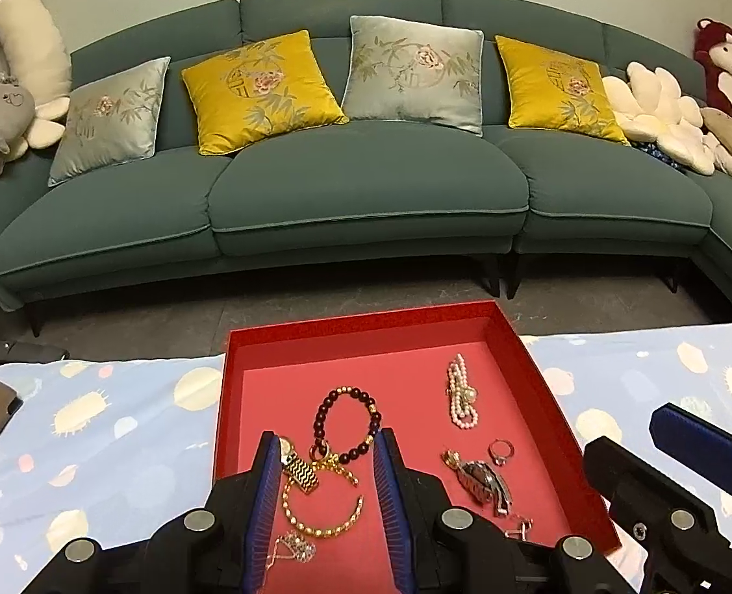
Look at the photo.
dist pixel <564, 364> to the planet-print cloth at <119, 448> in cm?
41.5 centimeters
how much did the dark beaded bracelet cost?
Can't tell the bracelet's price from a photo.
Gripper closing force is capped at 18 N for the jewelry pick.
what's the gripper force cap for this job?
18 N
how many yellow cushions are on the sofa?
There are two yellow cushions on the sofa.
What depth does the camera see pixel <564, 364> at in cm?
35.4 centimeters
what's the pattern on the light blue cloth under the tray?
It has scattered round spots and blotches in cream, white and pink.
